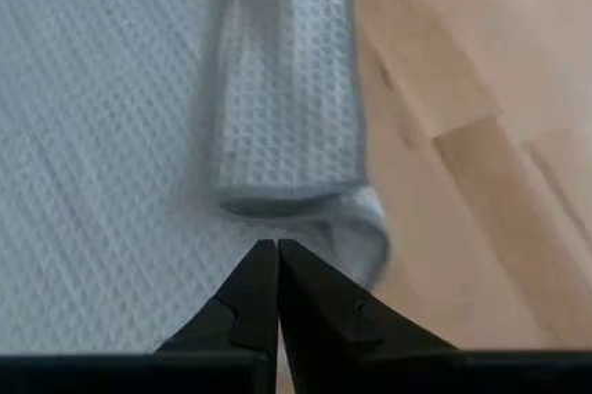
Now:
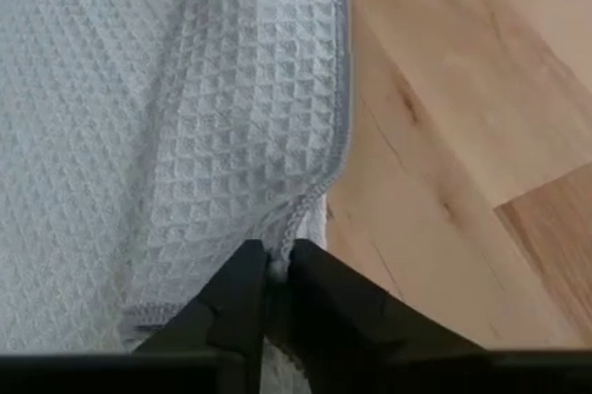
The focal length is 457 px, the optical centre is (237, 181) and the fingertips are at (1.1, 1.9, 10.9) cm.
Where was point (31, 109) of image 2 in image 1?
[98, 48]
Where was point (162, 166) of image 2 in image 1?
[230, 98]
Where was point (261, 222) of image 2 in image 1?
[306, 138]
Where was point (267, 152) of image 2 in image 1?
[308, 94]
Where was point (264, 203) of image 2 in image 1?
[307, 126]
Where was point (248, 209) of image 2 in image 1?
[295, 130]
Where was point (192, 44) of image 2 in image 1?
[244, 19]
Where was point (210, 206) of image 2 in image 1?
[267, 127]
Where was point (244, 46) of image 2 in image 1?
[284, 24]
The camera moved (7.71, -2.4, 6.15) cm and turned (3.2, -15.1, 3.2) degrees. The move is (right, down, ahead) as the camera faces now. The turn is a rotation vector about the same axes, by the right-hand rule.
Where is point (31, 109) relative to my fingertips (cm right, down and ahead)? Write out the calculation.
Same point in image 1: (98, 48)
Lens distortion: small
With the camera's turn undone = (98, 48) rotated by (-3.2, 15.1, -3.2) degrees = (217, 85)
Parallax in x = 217 − 31 = 186 px
Pixels from centre = 217 − 237 = -20 px
Depth = (focal length × move right − pixels from centre × move ahead) ÷ parallax = (457 × 7.71 − (-20) × 6.15) ÷ 186 = (3523.47 − (-123)) ÷ 186 = 3646.47 ÷ 186 = 19.6 cm
Right of the camera ≈ -9.0 cm
Down from the camera ≈ -3.1 cm
From the fingertips = (right, down, depth) − fingertips = (-9.0, -3.1, 19.6) − (1.1, 1.9, 10.9) = (-10.1, -5.0, 8.7) cm
If I closed now, would that point be between the fingertips? no
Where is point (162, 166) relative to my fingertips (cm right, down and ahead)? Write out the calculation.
Same point in image 1: (230, 98)
Lens distortion: small
With the camera's turn undone = (230, 98) rotated by (-3.2, 15.1, -3.2) degrees = (348, 119)
Parallax in x = 348 − 162 = 186 px
Pixels from centre = 348 − 237 = 111 px
Depth = (focal length × move right − pixels from centre × move ahead) ÷ parallax = (457 × 7.71 − 111 × 6.15) ÷ 186 = (3523.47 − 682.65) ÷ 186 = 2840.82 ÷ 186 = 15.3 cm
Right of the camera = (x − centre x) × depth ÷ focal length = (162 − 237) × 15.3 ÷ 457 = -2.5 cm
Down from the camera = (y − centre y) × depth ÷ focal length = (166 − 181) × 15.3 ÷ 457 = -0.5 cm
From the fingertips = (right, down, depth) − fingertips = (-2.5, -0.5, 15.3) − (1.1, 1.9, 10.9) = (-3.6, -2.4, 4.4) cm
If I closed now, would that point be between the fingertips? no
